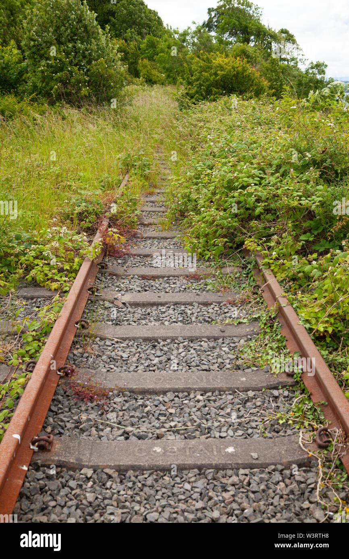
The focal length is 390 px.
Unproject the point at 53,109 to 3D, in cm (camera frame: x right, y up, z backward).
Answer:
(-350, 494, -1125)

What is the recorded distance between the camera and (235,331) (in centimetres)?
371

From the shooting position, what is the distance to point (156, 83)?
25.4 metres

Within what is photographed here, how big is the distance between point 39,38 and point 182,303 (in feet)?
38.6

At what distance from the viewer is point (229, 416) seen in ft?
9.16

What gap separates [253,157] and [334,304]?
10.9 ft

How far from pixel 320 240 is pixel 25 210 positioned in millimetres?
4022

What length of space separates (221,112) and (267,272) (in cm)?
781

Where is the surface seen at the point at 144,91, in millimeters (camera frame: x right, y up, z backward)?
(-1503, 9557, -19656)

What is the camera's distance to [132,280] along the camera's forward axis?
187 inches

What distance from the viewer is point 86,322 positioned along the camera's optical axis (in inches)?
145

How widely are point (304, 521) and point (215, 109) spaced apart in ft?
35.9

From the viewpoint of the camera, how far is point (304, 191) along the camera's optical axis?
457cm

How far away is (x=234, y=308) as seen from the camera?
4.10 m

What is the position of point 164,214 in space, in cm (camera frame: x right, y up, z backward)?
(-18, 114, -683)

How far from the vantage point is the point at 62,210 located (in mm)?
5715

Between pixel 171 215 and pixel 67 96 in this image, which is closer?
pixel 171 215

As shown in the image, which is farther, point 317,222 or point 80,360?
point 317,222

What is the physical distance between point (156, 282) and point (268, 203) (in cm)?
174

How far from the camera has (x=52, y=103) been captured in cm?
1240

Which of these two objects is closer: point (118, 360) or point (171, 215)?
point (118, 360)
